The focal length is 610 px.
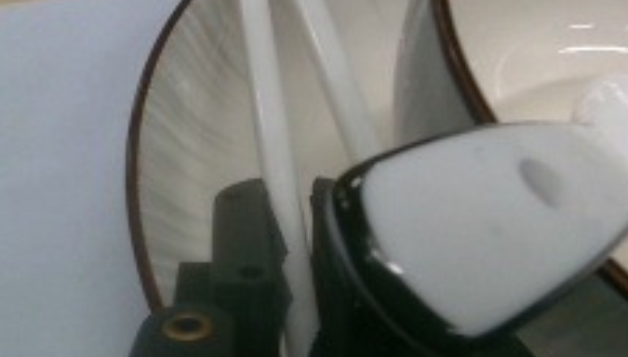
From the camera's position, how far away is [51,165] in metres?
0.143

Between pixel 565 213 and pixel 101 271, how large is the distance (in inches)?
4.08

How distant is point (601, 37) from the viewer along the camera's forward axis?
0.137 metres

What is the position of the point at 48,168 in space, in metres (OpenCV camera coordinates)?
(-0.065, -0.002, 0.142)

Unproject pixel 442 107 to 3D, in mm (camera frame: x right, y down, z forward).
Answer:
(17, -9, 84)

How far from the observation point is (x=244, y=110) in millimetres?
143

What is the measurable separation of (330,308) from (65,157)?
0.096 metres

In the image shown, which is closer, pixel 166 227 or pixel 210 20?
pixel 166 227

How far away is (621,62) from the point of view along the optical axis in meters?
0.140

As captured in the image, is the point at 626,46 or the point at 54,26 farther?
the point at 54,26

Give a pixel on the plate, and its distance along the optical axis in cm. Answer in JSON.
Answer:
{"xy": [191, 121], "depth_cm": 13.2}

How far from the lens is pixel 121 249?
135 millimetres

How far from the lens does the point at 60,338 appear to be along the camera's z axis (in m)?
0.122

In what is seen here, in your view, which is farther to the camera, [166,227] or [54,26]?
[54,26]

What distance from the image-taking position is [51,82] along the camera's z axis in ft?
0.511

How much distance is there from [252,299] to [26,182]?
0.092m

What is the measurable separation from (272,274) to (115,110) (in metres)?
0.098

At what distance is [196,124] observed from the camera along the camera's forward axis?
13.4 centimetres
